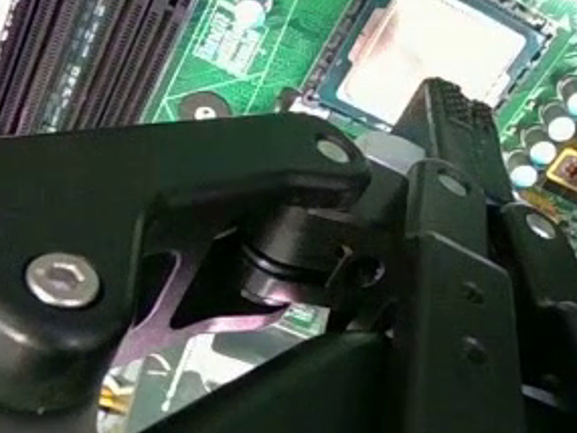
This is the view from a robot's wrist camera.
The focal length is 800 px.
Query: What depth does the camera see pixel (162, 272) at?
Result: about 10.2 centimeters
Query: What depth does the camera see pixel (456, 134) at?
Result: about 14.5 centimeters
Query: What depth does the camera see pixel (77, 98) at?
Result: about 18.6 centimeters
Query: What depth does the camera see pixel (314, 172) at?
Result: about 10.7 centimeters
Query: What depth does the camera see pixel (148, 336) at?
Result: about 10.2 centimeters
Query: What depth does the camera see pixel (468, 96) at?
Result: about 17.4 centimeters
